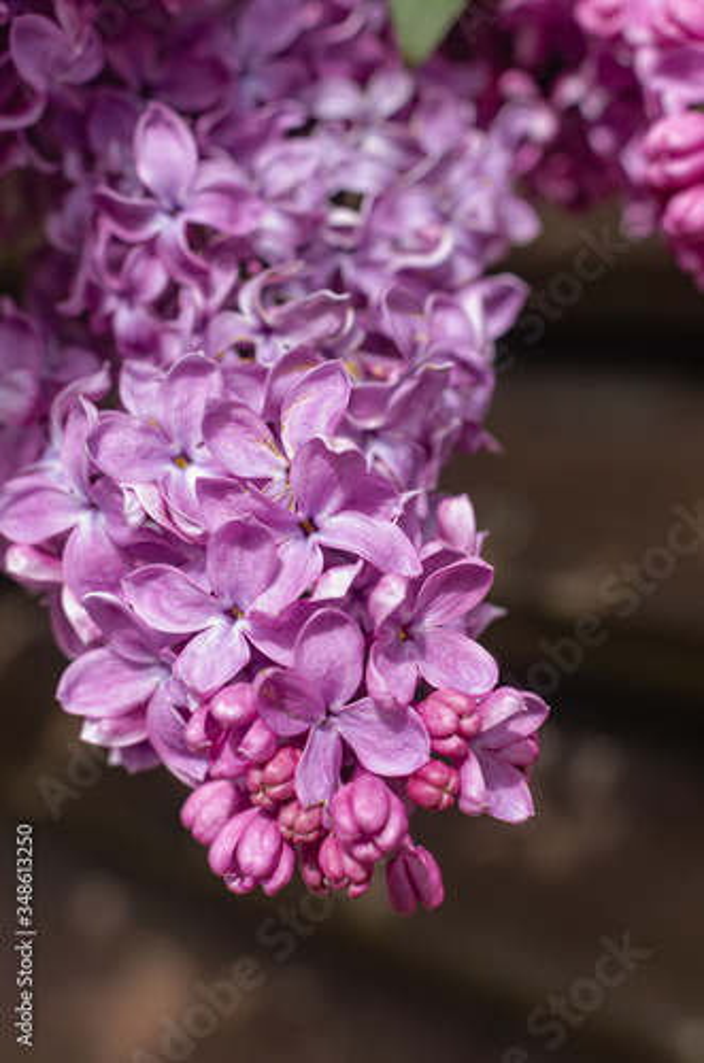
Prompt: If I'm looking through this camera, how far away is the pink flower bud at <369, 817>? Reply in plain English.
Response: The camera sees the pink flower bud at <369, 817> at a depth of 16 centimetres.

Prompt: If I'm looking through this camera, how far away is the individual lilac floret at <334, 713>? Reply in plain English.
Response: The camera sees the individual lilac floret at <334, 713> at a depth of 17 centimetres.

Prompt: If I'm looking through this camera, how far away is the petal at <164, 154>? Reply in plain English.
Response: The camera sees the petal at <164, 154> at a depth of 20 centimetres.

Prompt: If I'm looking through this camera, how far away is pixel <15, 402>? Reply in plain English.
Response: The camera sees pixel <15, 402> at a depth of 20 centimetres.

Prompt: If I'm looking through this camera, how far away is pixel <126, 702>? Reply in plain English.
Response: The camera sees pixel <126, 702> at a depth of 18 centimetres.

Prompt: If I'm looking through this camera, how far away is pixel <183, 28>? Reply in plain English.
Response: The camera sees pixel <183, 28> at a depth of 21 centimetres.

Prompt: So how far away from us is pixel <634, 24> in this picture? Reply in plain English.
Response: Looking through the camera, pixel <634, 24> is about 21 centimetres away.

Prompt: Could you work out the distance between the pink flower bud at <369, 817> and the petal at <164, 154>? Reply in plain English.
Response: distance from the pink flower bud at <369, 817> to the petal at <164, 154> is roughly 9 centimetres

